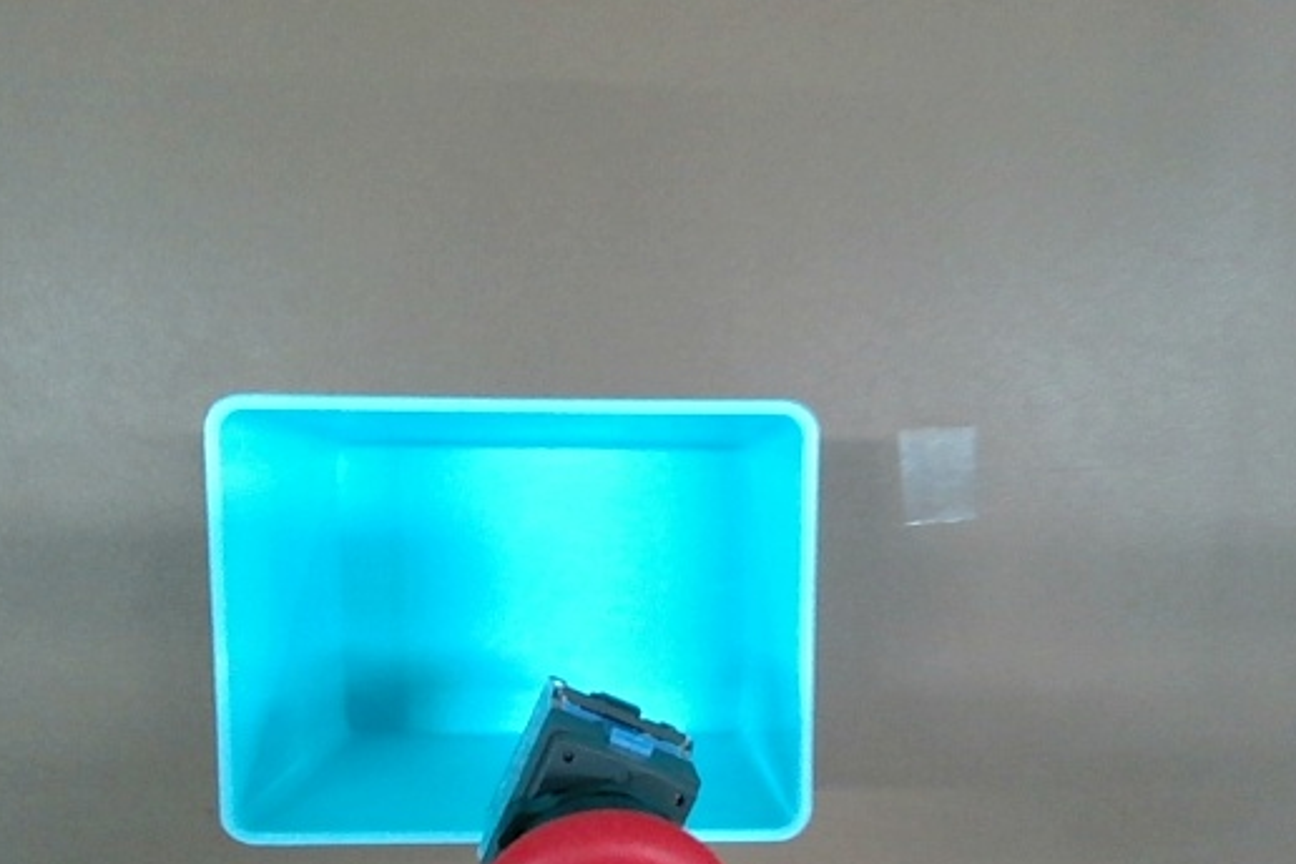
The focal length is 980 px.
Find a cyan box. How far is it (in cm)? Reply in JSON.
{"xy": [428, 558], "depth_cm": 30.2}
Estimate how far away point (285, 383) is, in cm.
29.2
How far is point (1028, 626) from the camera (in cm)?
31.1
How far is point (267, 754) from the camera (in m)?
0.258
